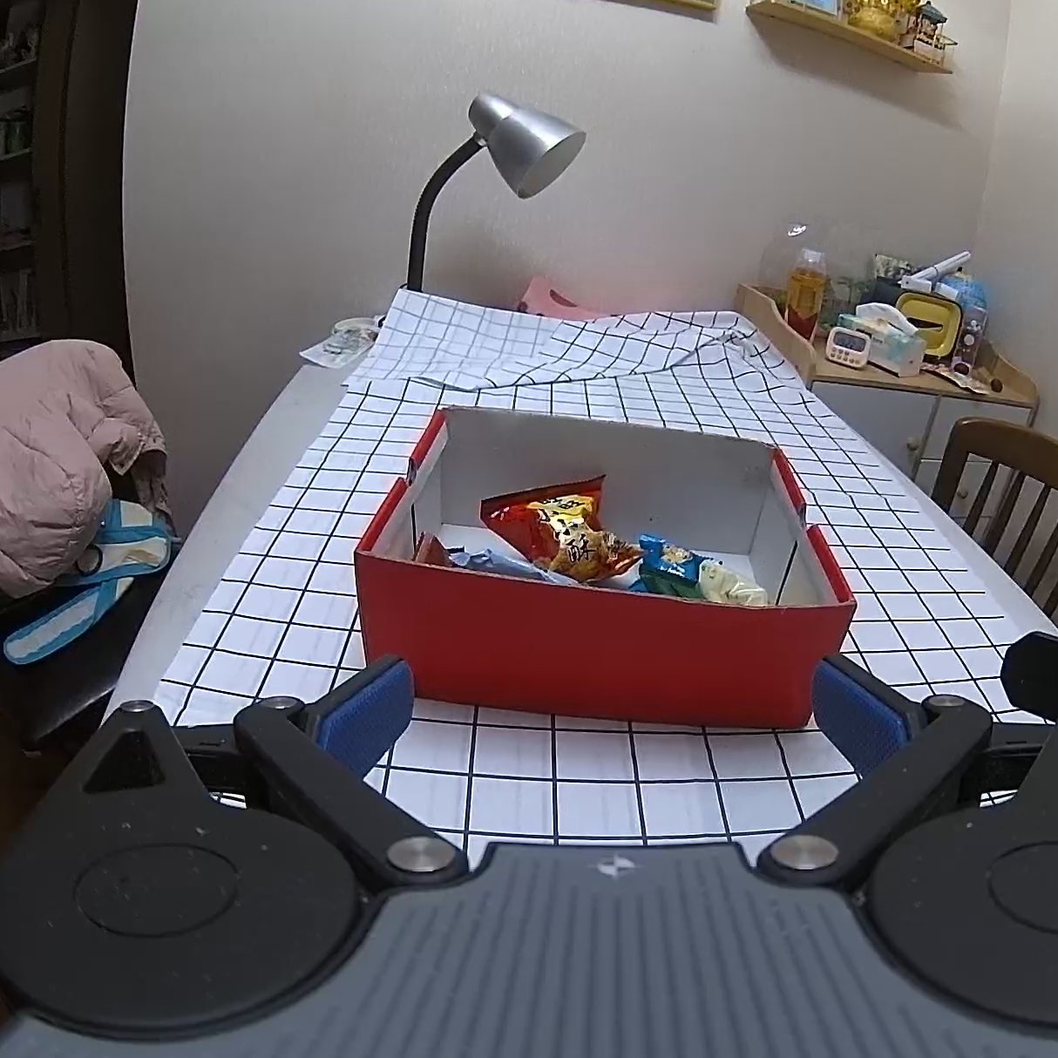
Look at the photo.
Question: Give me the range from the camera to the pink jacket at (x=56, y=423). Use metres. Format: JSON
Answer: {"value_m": 0.729}

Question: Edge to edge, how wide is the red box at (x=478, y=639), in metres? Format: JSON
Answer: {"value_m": 0.281}

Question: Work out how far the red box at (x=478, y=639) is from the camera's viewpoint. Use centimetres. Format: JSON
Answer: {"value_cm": 35.3}

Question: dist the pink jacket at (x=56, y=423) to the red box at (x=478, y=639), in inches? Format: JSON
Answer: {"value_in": 35.3}

